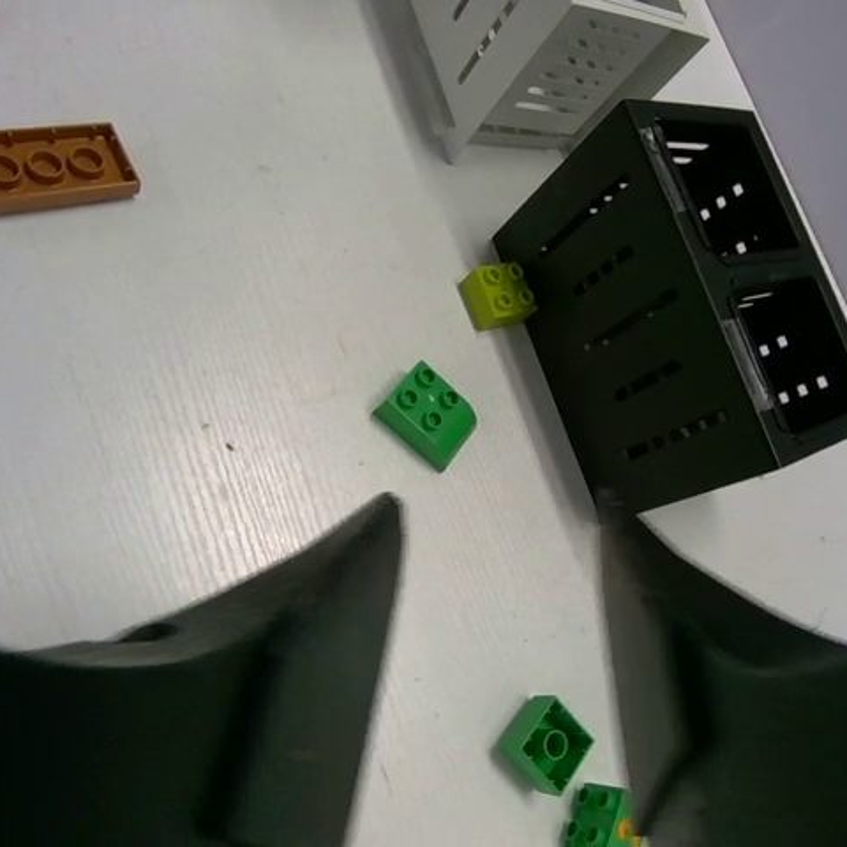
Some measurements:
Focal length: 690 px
The depth at the black container seen at (697, 353) is 13 inches.
The true width of the black container seen at (697, 353) is 6 inches.
The estimated width of the small green lego seen at (424, 410) is 2 inches.
